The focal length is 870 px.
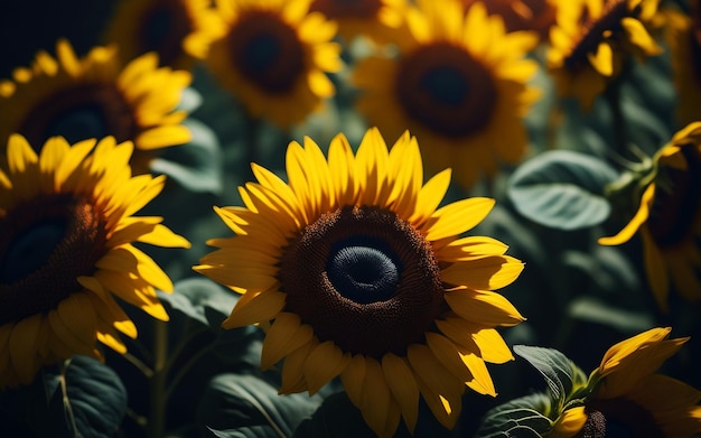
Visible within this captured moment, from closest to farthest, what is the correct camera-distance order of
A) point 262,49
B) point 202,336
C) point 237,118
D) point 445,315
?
point 445,315 → point 202,336 → point 262,49 → point 237,118

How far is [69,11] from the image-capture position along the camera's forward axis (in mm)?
1099

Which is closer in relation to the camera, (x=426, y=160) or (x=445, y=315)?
(x=445, y=315)

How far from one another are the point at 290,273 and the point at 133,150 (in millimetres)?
227

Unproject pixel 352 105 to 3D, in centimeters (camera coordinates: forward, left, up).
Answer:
(94, 0, 12)

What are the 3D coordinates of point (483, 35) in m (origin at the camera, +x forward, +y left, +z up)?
(0.77, -0.12, 0.16)

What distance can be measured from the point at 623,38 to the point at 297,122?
30 centimetres

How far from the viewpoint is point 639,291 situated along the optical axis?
836mm

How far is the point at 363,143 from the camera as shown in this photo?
559 mm

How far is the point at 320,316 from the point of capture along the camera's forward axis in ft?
1.74

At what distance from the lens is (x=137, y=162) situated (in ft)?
2.29

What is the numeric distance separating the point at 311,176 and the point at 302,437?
166 millimetres

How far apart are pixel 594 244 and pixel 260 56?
0.38 metres

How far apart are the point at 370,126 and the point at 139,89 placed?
22 cm

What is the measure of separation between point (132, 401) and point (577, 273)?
1.49 feet

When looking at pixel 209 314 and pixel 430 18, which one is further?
pixel 430 18

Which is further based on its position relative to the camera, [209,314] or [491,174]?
[491,174]

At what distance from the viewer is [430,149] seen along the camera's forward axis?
777mm

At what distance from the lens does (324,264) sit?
1.81 feet

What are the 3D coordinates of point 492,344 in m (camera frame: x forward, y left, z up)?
(0.52, -0.09, -0.08)

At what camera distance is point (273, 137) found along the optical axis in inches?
35.5

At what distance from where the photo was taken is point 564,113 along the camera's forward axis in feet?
3.06

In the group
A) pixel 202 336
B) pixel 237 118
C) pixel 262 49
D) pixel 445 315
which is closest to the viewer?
pixel 445 315
